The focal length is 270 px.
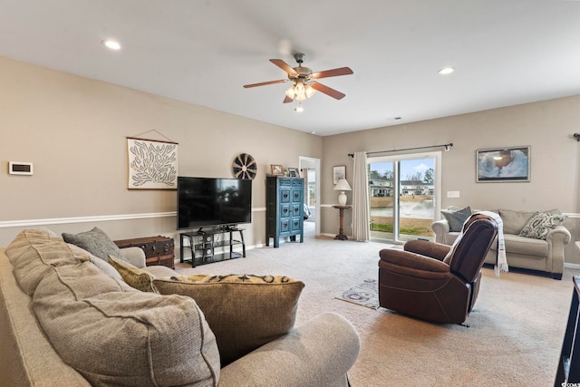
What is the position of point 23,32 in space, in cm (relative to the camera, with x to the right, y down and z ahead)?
(-240, -145, 247)

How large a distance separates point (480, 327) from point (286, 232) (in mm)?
3808

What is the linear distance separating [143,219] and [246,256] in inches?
69.9

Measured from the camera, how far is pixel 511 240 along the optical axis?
3.94 meters

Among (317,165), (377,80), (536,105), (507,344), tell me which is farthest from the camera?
(317,165)

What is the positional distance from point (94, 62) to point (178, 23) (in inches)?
55.0

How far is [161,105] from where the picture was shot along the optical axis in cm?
416

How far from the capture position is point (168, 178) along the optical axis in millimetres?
4258

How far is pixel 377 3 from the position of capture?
2.10 m

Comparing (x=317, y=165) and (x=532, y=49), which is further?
(x=317, y=165)

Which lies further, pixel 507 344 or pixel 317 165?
pixel 317 165

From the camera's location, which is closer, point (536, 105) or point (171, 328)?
point (171, 328)

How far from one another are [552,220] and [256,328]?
4.83 metres

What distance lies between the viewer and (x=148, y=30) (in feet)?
8.04

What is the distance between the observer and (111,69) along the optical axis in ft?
10.6

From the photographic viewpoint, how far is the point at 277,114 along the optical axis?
5.14 m

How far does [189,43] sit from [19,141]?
2.25 meters

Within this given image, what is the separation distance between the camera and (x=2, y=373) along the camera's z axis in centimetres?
71

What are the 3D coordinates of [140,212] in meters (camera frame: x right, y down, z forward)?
(-2.17, 0.28, 3.99)

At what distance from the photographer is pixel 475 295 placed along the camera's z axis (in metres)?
2.56

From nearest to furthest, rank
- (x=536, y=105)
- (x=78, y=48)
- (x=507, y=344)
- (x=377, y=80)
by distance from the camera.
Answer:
(x=507, y=344) < (x=78, y=48) < (x=377, y=80) < (x=536, y=105)

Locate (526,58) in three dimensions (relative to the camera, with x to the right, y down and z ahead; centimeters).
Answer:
(256, -146, 296)

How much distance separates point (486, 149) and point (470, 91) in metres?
1.41
